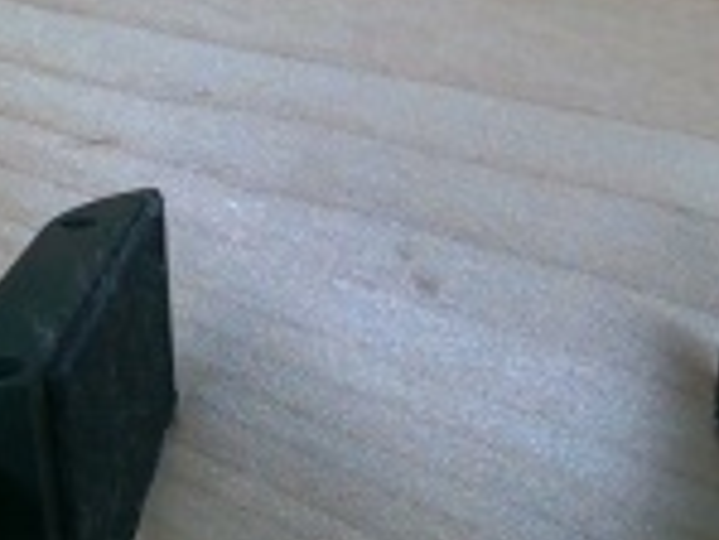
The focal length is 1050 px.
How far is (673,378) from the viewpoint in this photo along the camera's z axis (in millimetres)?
111

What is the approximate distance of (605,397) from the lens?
11.0 cm

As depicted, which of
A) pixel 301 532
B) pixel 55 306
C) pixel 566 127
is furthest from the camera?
pixel 566 127

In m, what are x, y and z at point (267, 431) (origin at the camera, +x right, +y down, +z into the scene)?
(-0.009, 0.017, 0.109)

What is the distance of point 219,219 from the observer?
0.394 feet

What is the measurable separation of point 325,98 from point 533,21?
29 mm

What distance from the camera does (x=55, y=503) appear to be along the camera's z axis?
0.224ft

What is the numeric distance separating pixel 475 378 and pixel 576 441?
1.2 cm

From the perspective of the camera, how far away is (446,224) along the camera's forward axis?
0.120 m

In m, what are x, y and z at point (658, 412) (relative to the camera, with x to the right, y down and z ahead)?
(0.031, 0.015, 0.109)

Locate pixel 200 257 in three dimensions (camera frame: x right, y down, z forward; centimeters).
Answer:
(-1.8, -0.1, 11.8)

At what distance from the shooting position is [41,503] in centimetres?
6.7

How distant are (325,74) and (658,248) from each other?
0.045 meters

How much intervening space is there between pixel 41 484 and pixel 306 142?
0.067m

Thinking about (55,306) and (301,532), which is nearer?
(55,306)

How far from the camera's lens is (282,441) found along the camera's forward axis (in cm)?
10.8

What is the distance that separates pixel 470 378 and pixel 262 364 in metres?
0.022

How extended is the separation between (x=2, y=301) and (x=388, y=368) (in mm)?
47

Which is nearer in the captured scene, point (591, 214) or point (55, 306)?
point (55, 306)

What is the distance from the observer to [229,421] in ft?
0.358

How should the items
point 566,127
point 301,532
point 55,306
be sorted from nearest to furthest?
1. point 55,306
2. point 301,532
3. point 566,127

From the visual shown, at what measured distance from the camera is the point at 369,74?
12.9 cm
